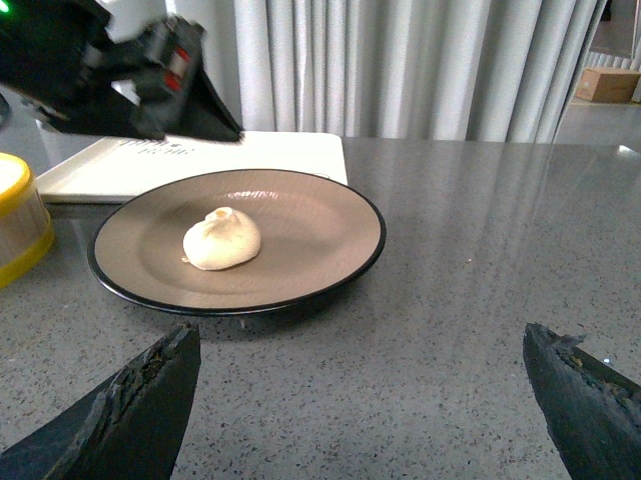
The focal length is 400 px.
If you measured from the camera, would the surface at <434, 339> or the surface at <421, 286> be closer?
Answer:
That's the surface at <434, 339>.
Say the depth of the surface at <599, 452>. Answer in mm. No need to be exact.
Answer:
About 76 mm from the camera.
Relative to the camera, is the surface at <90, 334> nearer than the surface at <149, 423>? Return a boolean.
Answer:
false
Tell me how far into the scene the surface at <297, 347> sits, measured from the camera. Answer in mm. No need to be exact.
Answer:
The surface at <297, 347> sits about 267 mm away.
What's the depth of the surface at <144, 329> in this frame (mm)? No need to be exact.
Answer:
280 mm.
